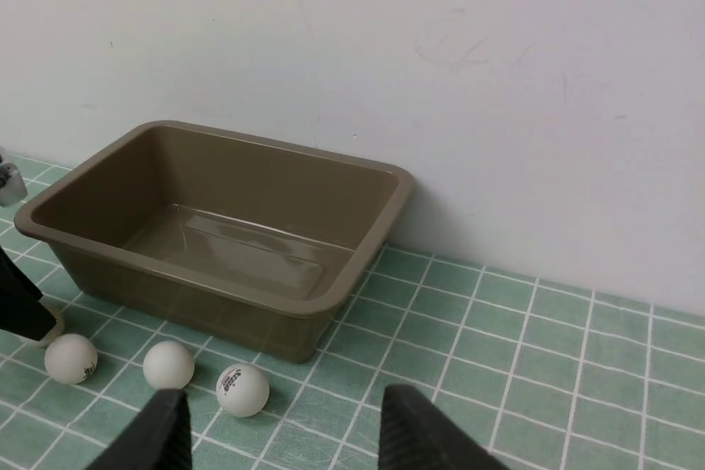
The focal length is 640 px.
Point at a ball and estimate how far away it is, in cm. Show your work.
Position in the image: (241, 390)
Edge pixels: (223, 371), (260, 408)
Size in the image = √((260 - 223)² + (408 - 371)²) = 52 px
True size ≈ 3.9 cm
Depth = focal length · true size / size in the image = 640 · 3.9 / 52 = 48.0 cm
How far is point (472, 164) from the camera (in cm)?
58.1
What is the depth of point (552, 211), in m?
0.574
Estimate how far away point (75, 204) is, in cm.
60.4
